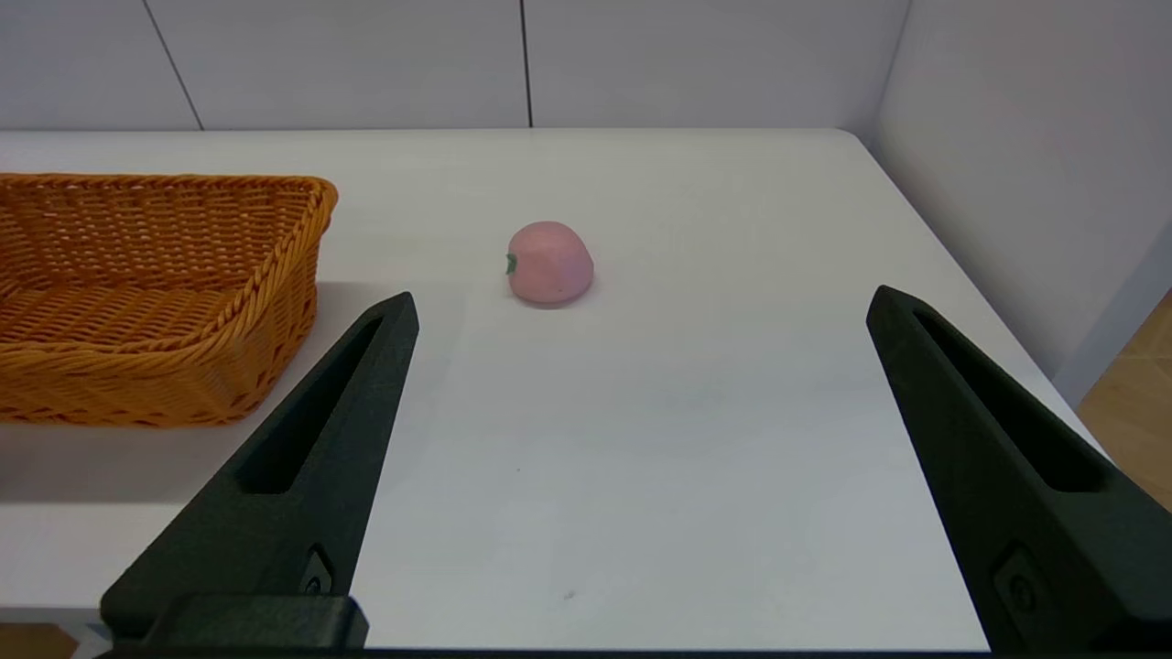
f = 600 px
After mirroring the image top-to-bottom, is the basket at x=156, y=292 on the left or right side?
Left
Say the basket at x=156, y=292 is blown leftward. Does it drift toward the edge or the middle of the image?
The edge
